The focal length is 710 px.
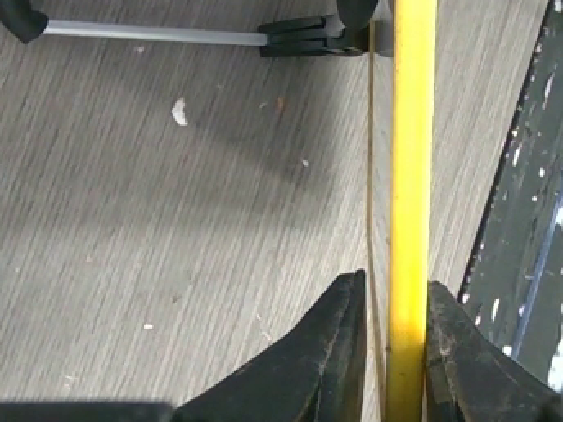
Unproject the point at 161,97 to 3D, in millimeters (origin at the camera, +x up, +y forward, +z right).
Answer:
(43, 275, -44)

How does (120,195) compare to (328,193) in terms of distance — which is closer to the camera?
(120,195)

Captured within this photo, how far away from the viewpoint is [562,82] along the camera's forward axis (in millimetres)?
417

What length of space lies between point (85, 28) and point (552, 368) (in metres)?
0.36

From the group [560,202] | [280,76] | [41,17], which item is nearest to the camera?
[41,17]

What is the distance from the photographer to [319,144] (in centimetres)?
31.9

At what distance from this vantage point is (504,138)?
15.53 inches

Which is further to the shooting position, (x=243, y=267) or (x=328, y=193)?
(x=328, y=193)

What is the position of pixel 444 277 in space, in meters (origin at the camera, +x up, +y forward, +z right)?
(-0.036, 0.380, 0.090)

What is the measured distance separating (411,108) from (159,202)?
18.7 centimetres

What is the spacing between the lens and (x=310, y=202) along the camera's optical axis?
320 mm

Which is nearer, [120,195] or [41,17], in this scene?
[41,17]

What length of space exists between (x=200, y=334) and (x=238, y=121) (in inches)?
3.46

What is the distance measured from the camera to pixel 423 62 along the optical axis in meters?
0.10

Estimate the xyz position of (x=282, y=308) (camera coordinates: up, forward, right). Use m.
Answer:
(-0.043, 0.320, 0.002)

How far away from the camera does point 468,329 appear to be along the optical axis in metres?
0.11

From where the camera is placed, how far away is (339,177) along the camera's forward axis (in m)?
0.33

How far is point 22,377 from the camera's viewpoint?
26.0cm

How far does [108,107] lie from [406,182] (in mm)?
177

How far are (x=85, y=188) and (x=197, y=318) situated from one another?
70 mm

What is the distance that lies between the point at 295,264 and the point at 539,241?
0.609ft

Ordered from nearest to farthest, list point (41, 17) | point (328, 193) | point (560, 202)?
point (41, 17), point (328, 193), point (560, 202)

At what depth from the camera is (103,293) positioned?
0.27 metres
